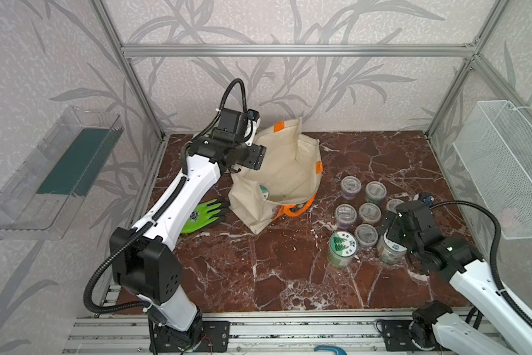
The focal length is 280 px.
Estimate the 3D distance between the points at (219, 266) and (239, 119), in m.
0.49
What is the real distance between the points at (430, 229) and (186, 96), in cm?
96.0
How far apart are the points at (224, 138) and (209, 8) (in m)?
0.50
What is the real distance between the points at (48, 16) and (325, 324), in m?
1.06
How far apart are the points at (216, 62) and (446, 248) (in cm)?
89.3
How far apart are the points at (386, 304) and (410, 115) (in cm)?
76.5
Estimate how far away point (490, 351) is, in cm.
52.9
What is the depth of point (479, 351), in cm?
53.7
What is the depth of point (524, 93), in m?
0.80
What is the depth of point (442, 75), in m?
1.07
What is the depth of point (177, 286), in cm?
50.1
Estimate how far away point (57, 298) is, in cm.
72.5
